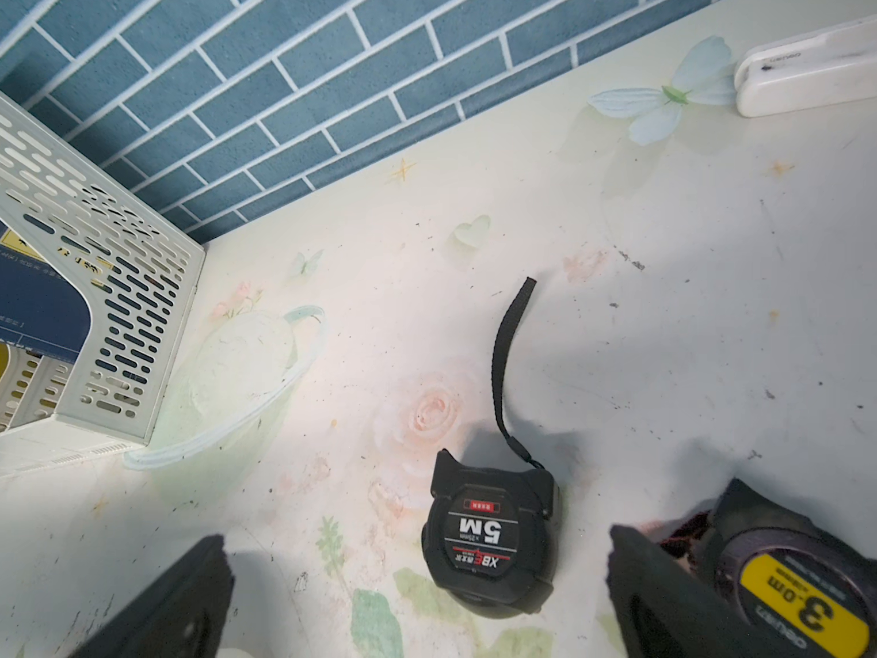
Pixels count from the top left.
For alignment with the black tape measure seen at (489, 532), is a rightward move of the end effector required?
yes
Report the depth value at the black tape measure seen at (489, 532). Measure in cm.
20.0
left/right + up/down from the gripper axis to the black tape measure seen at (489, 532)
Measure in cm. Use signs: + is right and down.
[4.0, 9.0]
